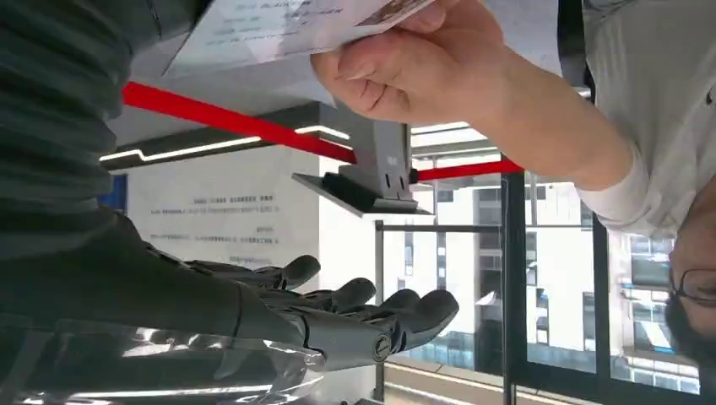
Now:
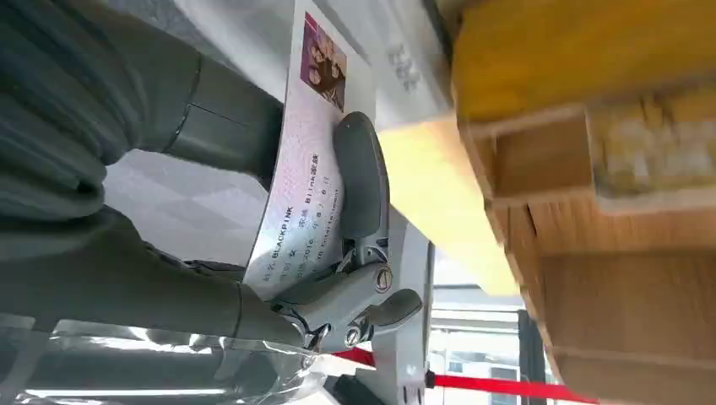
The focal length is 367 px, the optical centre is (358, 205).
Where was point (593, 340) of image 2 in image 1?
out of view
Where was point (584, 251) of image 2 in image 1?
out of view
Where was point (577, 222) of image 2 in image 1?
out of view
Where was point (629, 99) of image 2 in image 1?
out of view
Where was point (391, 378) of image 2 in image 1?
[372, 168]
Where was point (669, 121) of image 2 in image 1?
out of view
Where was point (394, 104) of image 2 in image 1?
out of view
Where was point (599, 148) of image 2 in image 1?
out of view
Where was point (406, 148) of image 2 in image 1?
out of view
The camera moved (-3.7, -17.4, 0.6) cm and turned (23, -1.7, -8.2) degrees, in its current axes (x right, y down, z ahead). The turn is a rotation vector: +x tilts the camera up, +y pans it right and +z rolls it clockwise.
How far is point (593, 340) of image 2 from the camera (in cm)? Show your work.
In image 1: out of view, so can't triangulate
Depth by eye ≈ 17.9 cm
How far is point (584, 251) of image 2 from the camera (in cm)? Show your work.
In image 1: out of view, so can't triangulate
Depth by eye ≈ 19.8 cm
